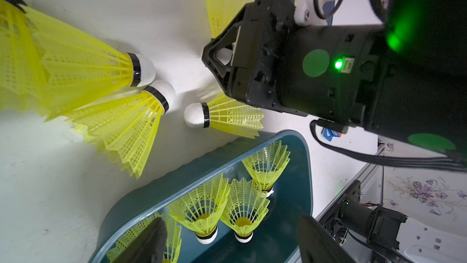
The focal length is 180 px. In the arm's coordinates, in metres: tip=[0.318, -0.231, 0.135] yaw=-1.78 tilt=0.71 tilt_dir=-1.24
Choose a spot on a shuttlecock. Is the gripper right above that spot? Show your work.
Shuttlecock: pixel (224, 114)
Where the gripper would land: (191, 183)
Gap right in the picture: about 0.051 m
Gap up in the picture: about 0.045 m
Picture right, in the arm's axes = (cos(yaw), sin(yaw)) = (cos(-1.78), sin(-1.78)) = (-0.208, -0.978)
Picture up, in the arm's axes = (-sin(yaw), cos(yaw)) = (0.978, -0.208)
Move = gap right * picture right + gap up * picture up = 0.051 * (-0.208, -0.978) + 0.045 * (0.978, -0.208) = (0.033, -0.059) m
Goal = tip + move = (0.318, -0.231) + (0.033, -0.059) = (0.351, -0.290) m
Distance to move = sqrt(0.033^2 + (-0.059)^2) = 0.068 m
Lined up (within 0.02 m)? 0.068 >= 0.02, so no
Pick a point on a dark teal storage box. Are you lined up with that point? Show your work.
Dark teal storage box: pixel (227, 262)
Where the gripper would land: (191, 183)
Gap right in the picture: about 0.066 m
Gap up in the picture: about -0.139 m
Picture right, in the arm's axes = (cos(yaw), sin(yaw)) = (cos(-1.78), sin(-1.78)) = (-0.208, -0.978)
Picture up, in the arm's axes = (-sin(yaw), cos(yaw)) = (0.978, -0.208)
Move = gap right * picture right + gap up * picture up = 0.066 * (-0.208, -0.978) + (-0.139) * (0.978, -0.208) = (-0.150, -0.036) m
Goal = tip + move = (0.318, -0.231) + (-0.150, -0.036) = (0.168, -0.267) m
Distance to move = sqrt((-0.150)^2 + (-0.036)^2) = 0.154 m
Lined up (within 0.02 m)? 0.154 >= 0.02, so no
